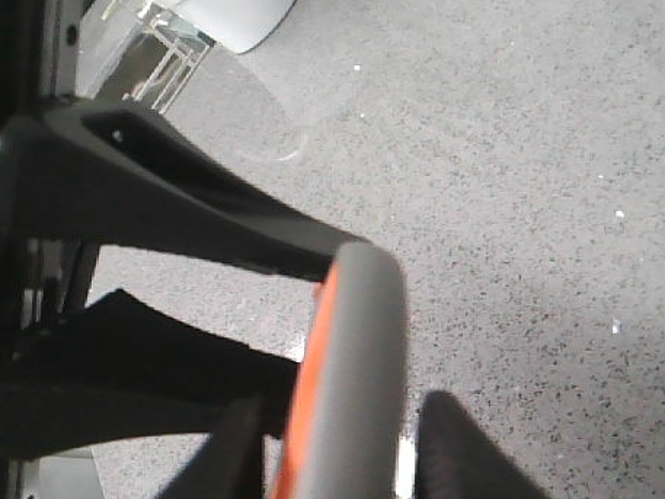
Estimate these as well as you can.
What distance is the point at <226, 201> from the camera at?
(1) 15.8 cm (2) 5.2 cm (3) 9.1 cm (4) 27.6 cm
1
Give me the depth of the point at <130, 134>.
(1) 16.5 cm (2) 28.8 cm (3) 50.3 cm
1
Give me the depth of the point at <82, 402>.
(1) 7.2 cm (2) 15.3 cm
2
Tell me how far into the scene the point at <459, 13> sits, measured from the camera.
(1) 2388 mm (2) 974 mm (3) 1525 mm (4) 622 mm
4
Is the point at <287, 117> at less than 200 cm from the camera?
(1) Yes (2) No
1
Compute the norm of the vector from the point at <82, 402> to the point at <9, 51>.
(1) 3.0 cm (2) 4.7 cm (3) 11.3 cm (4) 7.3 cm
4
